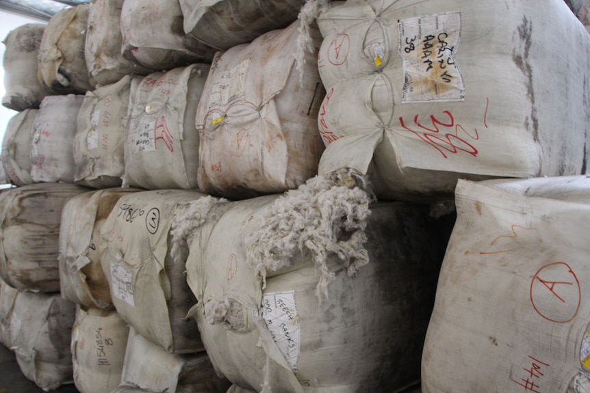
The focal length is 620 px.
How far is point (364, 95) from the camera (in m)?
2.319
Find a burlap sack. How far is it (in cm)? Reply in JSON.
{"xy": [259, 118], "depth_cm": 274.0}
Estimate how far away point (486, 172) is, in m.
2.119
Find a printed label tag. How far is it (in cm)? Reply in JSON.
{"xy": [431, 58], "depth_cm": 217.8}
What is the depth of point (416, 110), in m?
2.210
